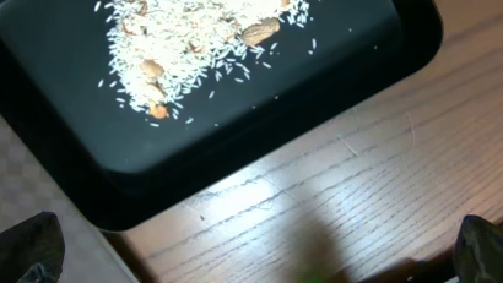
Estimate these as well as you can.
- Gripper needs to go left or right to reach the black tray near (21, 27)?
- Left
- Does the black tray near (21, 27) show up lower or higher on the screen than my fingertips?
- Higher
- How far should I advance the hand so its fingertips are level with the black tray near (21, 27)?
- Approximately 20.1cm
